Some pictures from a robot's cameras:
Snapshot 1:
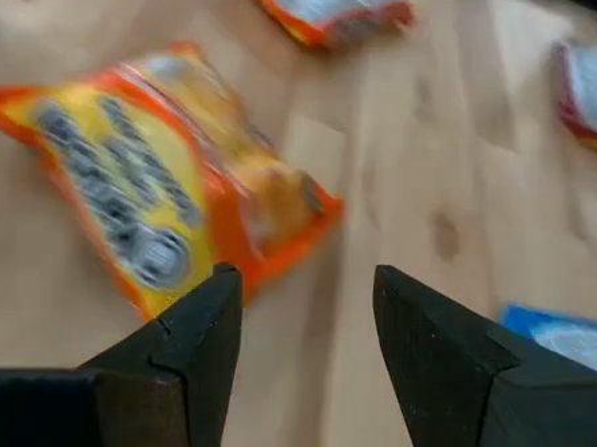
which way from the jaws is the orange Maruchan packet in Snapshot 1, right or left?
left
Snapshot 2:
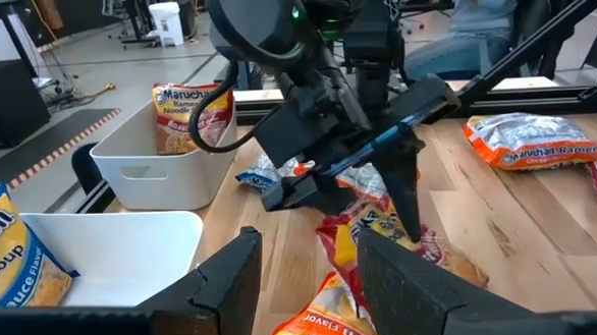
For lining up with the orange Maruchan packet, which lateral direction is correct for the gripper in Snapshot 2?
right
